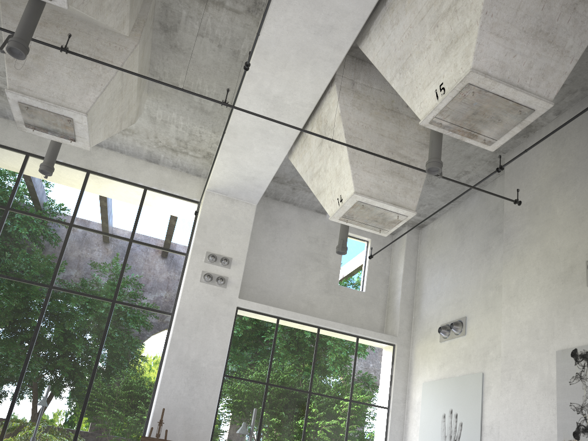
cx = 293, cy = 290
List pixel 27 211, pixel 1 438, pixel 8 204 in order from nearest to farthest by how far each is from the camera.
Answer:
1. pixel 1 438
2. pixel 8 204
3. pixel 27 211

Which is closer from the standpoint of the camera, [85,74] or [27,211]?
[85,74]

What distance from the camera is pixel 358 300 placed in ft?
48.5

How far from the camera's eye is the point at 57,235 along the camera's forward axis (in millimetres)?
28400

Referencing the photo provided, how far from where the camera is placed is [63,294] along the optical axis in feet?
79.4

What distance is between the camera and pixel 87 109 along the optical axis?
7.59m

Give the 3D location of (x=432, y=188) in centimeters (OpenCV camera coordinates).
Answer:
(357, -262, 1298)

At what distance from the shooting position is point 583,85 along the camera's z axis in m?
9.07

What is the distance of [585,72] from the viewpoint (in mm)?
8802

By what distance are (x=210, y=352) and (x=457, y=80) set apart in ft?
27.5

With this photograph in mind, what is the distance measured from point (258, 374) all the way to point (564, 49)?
961 inches

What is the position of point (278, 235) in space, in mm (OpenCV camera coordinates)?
(-454, -1581, 14516)

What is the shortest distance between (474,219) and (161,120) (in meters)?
8.00

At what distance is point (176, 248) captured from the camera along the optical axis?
111 feet

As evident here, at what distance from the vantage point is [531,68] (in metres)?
5.91

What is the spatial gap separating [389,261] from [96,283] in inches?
730

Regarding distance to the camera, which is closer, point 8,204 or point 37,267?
point 8,204

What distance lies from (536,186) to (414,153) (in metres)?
2.81

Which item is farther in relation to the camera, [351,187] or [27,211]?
[27,211]

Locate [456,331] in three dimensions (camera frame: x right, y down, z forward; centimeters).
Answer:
(384, 97, 1195)

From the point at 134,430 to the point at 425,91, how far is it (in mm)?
21162

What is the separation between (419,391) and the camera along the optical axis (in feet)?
42.9

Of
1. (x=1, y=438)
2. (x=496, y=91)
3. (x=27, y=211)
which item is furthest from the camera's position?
(x=27, y=211)
